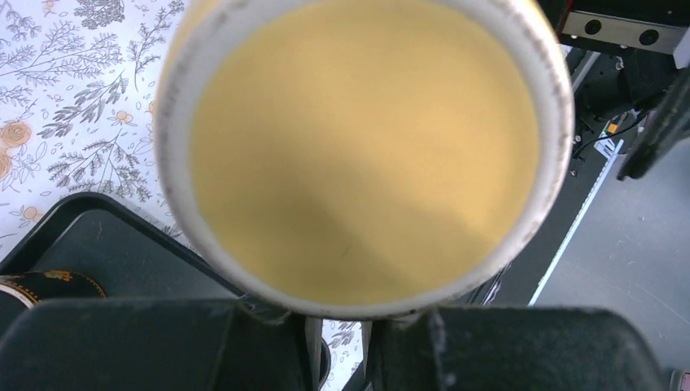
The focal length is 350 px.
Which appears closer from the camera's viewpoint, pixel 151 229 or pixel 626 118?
pixel 151 229

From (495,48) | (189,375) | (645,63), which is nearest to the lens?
(189,375)

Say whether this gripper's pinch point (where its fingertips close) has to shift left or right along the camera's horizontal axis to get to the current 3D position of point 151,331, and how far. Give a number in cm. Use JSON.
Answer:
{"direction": "left", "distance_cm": 1.6}

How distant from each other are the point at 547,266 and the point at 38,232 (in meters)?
0.628

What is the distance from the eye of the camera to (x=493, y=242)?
64 millimetres

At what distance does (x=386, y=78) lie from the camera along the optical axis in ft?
0.173

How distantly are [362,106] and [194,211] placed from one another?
34 mm

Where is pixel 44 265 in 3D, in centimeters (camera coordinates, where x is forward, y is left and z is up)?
(36.4, 31.9, -7.0)

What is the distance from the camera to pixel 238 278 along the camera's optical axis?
0.217 ft

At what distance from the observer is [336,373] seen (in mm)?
418

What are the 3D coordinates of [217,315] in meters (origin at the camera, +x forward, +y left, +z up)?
(0.034, 0.013, -0.011)

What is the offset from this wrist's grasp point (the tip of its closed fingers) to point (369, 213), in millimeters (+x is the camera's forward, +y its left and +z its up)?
(-88, -6, 16)

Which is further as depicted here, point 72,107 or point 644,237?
point 644,237

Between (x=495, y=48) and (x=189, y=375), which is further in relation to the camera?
(x=495, y=48)

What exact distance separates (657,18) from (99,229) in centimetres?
47.7

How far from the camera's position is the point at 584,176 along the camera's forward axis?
1.791 feet

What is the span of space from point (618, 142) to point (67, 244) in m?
0.790

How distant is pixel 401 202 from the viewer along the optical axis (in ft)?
0.199

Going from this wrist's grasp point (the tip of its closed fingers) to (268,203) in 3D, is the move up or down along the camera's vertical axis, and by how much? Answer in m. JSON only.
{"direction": "up", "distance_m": 0.018}

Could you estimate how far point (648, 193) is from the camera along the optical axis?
1.877ft

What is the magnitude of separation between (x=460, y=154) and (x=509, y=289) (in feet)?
1.624

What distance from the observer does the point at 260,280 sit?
0.066 metres

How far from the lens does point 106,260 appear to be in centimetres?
37.8

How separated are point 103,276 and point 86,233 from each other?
0.166 feet

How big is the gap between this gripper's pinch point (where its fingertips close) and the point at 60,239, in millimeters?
377

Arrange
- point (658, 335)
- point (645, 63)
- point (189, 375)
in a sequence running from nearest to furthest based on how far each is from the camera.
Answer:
1. point (189, 375)
2. point (645, 63)
3. point (658, 335)

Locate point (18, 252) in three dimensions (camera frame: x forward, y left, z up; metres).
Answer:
(0.342, 0.324, -0.052)
